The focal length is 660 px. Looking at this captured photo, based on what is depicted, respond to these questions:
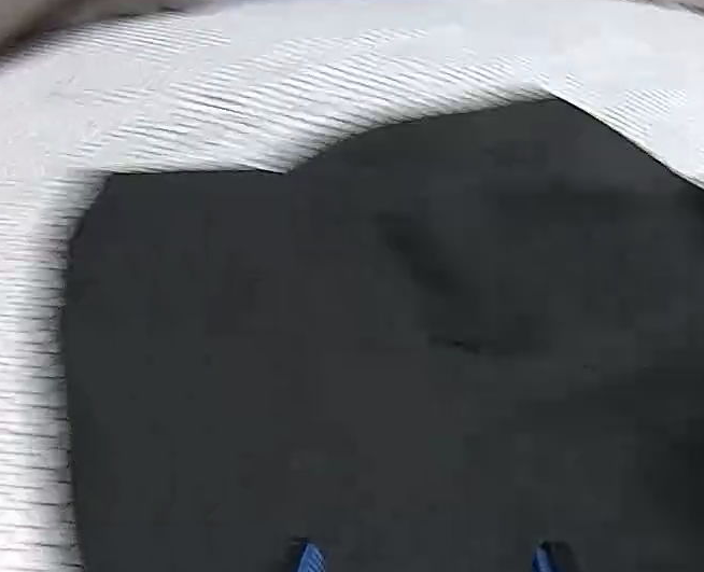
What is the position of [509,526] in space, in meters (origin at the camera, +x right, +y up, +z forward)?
(0.034, -0.052, 0.134)

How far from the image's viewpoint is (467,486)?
0.471ft

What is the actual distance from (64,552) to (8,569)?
1.8cm

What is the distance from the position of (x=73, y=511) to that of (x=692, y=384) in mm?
174

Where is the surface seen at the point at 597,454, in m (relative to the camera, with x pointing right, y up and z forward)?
(0.059, -0.040, 0.148)

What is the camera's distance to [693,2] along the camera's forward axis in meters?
0.706

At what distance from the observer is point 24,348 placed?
0.217 meters

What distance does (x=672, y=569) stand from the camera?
12.4cm

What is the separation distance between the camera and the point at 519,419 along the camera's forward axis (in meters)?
0.158

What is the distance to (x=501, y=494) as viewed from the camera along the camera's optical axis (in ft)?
0.463

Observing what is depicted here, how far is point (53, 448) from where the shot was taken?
18.1cm

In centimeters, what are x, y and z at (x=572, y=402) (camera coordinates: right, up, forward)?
(5.6, -2.9, 16.1)

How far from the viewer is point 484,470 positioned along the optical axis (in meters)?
0.147

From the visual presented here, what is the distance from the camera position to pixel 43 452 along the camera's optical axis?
179mm
